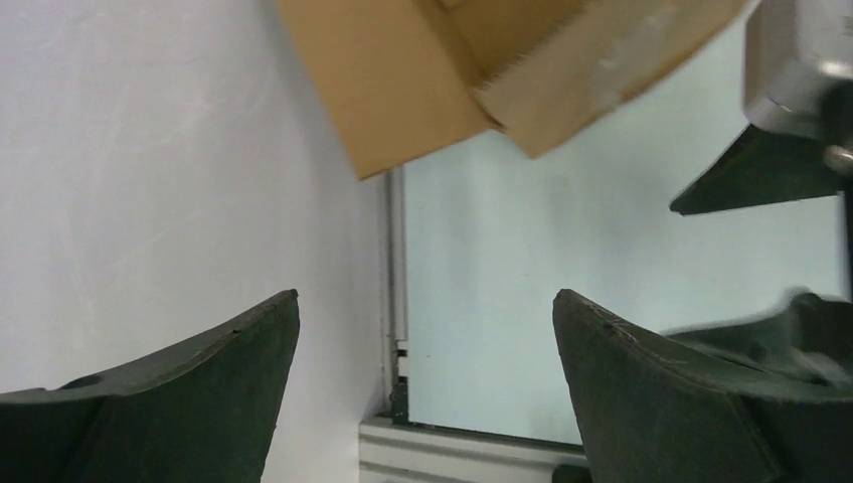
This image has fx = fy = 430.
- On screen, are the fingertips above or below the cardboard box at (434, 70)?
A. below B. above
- A.
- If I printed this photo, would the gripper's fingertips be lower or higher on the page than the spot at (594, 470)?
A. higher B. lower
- A.
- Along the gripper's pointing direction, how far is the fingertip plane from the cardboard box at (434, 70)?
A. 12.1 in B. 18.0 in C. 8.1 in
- C.
